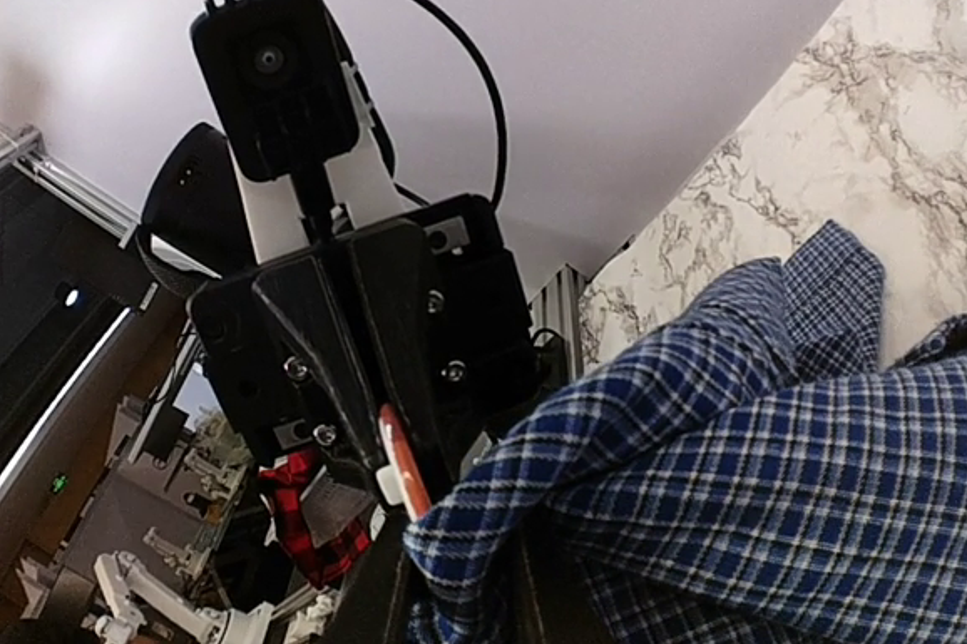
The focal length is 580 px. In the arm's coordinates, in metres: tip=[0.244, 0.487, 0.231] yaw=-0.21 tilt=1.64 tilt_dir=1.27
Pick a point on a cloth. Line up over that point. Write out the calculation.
Cloth: pixel (741, 484)
Spot straight below the gripper: (454, 534)
Offset right in the picture: about 0.040 m
Offset up in the picture: about -0.010 m (measured parallel to the ground, though from here the point appears above the landing spot)
Picture right, in the arm's axes = (cos(yaw), sin(yaw)) = (cos(-0.21), sin(-0.21)) = (0.978, -0.208)
Picture up, in the arm's axes = (-sin(yaw), cos(yaw)) = (0.208, 0.978)
Move = offset right * picture right + offset up * picture up = 0.040 * (0.978, -0.208) + (-0.010) * (0.208, 0.978) = (0.037, -0.018) m
New position = tip + move = (0.244, 0.487) + (0.037, -0.018) = (0.281, 0.469) m
Distance to move = sqrt(0.037^2 + (-0.018)^2) = 0.041 m
Lined up to begin with (within 0.02 m)? 0.041 >= 0.02, so no
